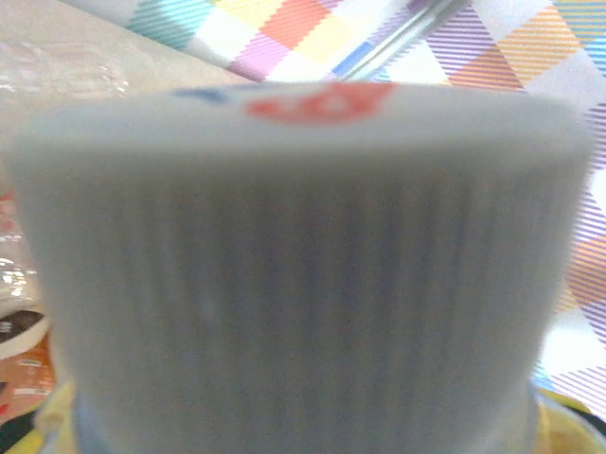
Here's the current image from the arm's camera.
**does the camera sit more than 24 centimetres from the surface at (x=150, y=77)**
Yes.

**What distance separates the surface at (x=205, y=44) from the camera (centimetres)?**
Around 55.9 centimetres.

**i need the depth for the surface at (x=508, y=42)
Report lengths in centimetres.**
I'd estimate 61.4 centimetres.

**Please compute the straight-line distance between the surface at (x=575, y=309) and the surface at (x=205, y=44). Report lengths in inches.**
About 27.4 inches apart.

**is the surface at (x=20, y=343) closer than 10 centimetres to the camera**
No.

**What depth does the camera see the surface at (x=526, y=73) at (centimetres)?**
Somewhere near 60.1 centimetres.

